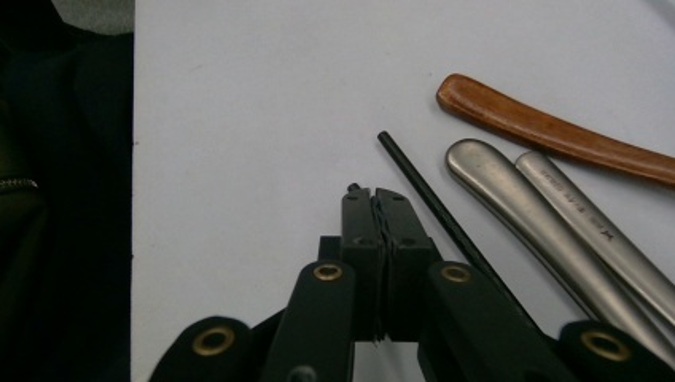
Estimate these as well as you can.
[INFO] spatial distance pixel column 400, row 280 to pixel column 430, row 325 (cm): 1.1
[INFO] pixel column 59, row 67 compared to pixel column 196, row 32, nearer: pixel column 196, row 32
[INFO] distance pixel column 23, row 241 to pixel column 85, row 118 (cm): 10.5
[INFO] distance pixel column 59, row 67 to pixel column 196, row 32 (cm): 19.3
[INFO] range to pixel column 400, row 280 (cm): 7.5
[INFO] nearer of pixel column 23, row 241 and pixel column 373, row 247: pixel column 373, row 247
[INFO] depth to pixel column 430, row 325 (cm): 7.2
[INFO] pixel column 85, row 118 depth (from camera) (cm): 25.9
